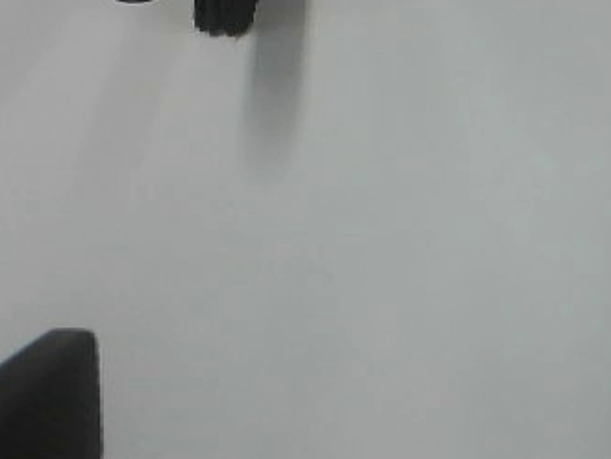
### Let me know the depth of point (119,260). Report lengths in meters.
about 0.463 m

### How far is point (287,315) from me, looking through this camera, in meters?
about 0.432 m

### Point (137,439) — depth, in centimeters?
about 40.2 cm

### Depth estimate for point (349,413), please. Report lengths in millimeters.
about 398 mm

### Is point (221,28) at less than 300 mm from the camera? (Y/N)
N

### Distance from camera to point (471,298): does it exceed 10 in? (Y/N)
Y

